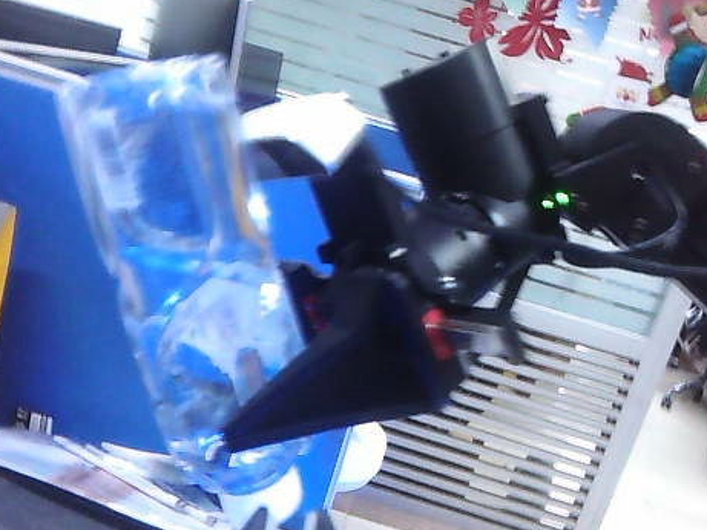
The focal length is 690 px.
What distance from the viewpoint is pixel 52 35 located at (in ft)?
3.840

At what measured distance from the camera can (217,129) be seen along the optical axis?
0.768 feet

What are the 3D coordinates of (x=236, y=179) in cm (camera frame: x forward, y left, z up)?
(24.2, 4.1, 3.0)

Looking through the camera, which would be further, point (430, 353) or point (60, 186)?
point (60, 186)

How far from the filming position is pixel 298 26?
6.190 feet

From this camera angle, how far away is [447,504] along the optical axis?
1985 millimetres

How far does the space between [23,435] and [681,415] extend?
9.942ft

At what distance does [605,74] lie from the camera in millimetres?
1801

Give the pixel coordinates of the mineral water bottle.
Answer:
(169, 255)

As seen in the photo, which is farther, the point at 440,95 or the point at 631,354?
the point at 631,354

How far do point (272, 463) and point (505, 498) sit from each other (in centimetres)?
184.8

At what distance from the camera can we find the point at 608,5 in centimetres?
176.8

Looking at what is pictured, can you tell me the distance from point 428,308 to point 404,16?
5.620 feet

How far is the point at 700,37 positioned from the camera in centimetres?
175.6

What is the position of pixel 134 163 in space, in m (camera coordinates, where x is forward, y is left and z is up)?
(0.232, 0.073, 0.034)

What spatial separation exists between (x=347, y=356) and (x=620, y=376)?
179.3 cm

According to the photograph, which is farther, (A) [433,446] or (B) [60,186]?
(A) [433,446]

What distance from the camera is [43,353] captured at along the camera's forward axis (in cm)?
83.3
